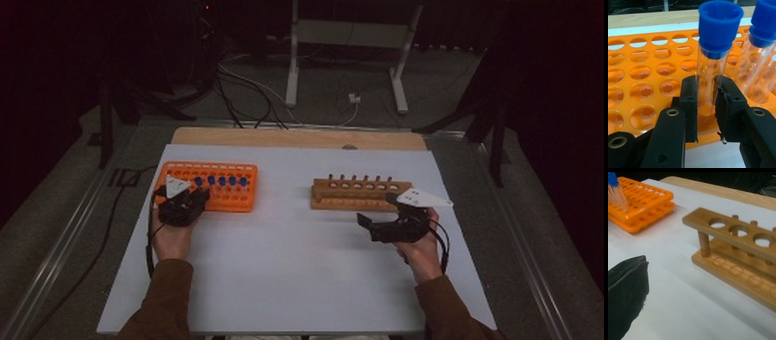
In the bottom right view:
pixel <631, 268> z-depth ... 7.5 cm
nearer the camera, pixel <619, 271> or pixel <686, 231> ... Pixel <619, 271>
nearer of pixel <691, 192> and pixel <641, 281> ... Pixel <641, 281>
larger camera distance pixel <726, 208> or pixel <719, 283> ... Pixel <726, 208>
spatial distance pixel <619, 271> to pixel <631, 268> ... 0.5 cm
